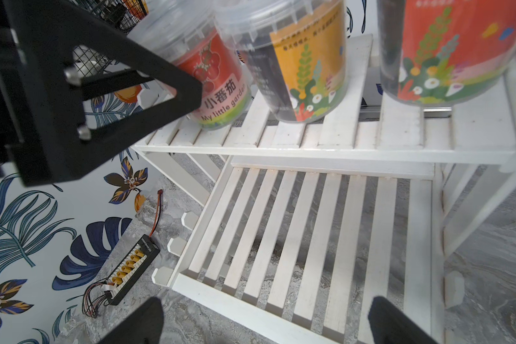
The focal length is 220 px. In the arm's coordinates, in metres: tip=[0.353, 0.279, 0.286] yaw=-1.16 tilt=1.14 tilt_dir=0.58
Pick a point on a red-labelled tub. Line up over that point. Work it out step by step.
Red-labelled tub: at (454, 50)
Spot straight below the gripper: (321, 336)
Gap right in the image: about 0.091 m
Gap up in the image: about 0.074 m
Image right, in the arm's axes = (cos(yaw), sin(yaw)) = (cos(-1.16), sin(-1.16)) = (0.399, -0.917)
Image up, in the arm's axes = (-sin(yaw), cos(yaw)) = (0.917, 0.399)
Move = gap right * image right + gap up * image up = 0.091 * (0.399, -0.917) + 0.074 * (0.917, 0.399) = (0.104, -0.054) m
New position = tip + move = (0.353, 0.279) + (0.104, -0.054) = (0.457, 0.225) m
Length of the move = sqrt(0.104^2 + (-0.054)^2) = 0.117 m
Lined up before the move (within 0.02 m)? 0.117 >= 0.02, so no
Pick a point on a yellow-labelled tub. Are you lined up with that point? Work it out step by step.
Yellow-labelled tub: at (306, 63)
Spot straight below the gripper: (321, 336)
Gap right in the image: about 0.036 m (measured parallel to the ground, though from here the point appears left of the landing spot)
Gap up in the image: about 0.093 m
Image right, in the arm's axes = (cos(yaw), sin(yaw)) = (cos(-1.16), sin(-1.16)) = (0.399, -0.917)
Image up, in the arm's axes = (-sin(yaw), cos(yaw)) = (0.917, 0.399)
Move = gap right * image right + gap up * image up = 0.036 * (0.399, -0.917) + 0.093 * (0.917, 0.399) = (0.100, 0.004) m
New position = tip + move = (0.353, 0.279) + (0.100, 0.004) = (0.453, 0.283) m
Length of the move = sqrt(0.100^2 + 0.004^2) = 0.100 m
Lined up (within 0.02 m)? 0.100 >= 0.02, so no
